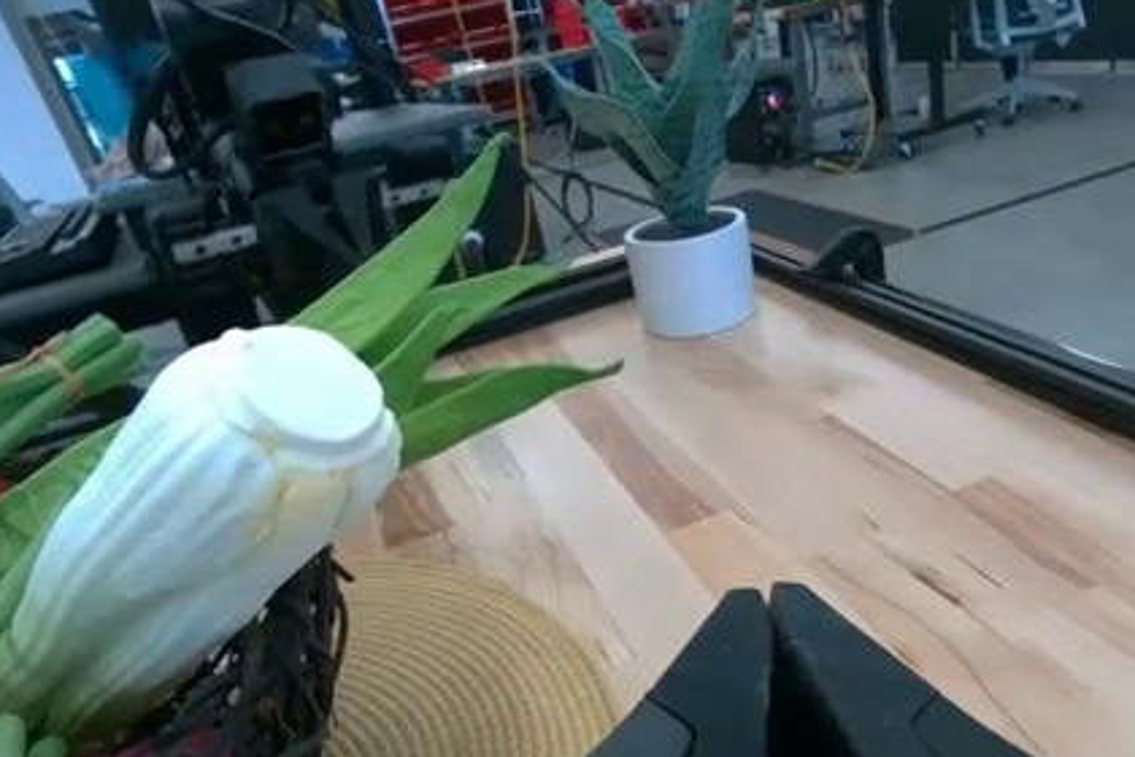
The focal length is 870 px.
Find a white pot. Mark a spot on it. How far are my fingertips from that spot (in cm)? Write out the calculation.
Where the fingertips would meet: pixel (762, 619), depth ≈ 10.9 cm
White pot: pixel (687, 269), depth ≈ 65.8 cm
Forward = object depth − fingertip depth = 65.8 − 10.9 = 54.9 cm
Right of the fingertips ≈ -0.3 cm
Down from the fingertips ≈ -17.2 cm
Distance = √(forward² + right² + down²) = √(54.9² + (-0.3)² + (-17.2)²) = 57.5 cm
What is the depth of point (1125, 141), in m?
4.371
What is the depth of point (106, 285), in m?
1.003
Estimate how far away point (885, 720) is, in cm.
6.9
